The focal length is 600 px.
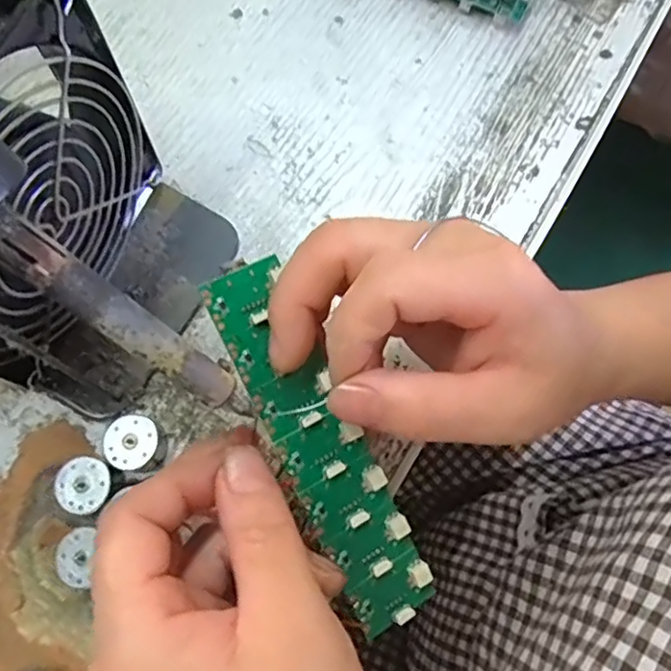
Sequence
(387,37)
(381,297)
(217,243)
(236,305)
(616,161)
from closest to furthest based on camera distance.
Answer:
(381,297)
(236,305)
(217,243)
(387,37)
(616,161)

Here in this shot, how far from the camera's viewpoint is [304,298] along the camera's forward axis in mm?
192

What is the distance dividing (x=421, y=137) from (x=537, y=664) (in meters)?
0.248

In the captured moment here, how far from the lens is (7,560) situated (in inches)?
9.77

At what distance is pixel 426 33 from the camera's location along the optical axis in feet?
1.068

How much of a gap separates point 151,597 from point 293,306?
0.304 feet

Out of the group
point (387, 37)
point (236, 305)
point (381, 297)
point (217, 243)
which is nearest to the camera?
point (381, 297)

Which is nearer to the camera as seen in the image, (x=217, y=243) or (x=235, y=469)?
(x=235, y=469)

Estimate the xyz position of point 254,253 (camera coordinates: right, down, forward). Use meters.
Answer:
(-0.039, -0.039, 0.286)

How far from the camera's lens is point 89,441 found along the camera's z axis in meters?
0.261

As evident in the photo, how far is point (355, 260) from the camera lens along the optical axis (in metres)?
0.188

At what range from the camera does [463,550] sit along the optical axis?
15.37 inches

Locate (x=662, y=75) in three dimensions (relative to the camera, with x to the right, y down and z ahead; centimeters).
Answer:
(52.3, -41.5, 95.7)

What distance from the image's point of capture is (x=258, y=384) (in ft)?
0.669

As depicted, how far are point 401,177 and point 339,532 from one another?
0.176 m

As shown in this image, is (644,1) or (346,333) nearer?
(346,333)

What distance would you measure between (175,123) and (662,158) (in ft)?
3.448

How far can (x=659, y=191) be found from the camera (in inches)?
44.10

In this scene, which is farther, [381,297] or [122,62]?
[122,62]

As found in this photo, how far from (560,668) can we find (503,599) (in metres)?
0.083

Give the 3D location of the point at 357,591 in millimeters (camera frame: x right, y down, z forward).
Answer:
(8, 90, 211)

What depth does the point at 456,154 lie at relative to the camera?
0.306 metres

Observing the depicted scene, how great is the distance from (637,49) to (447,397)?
260 mm
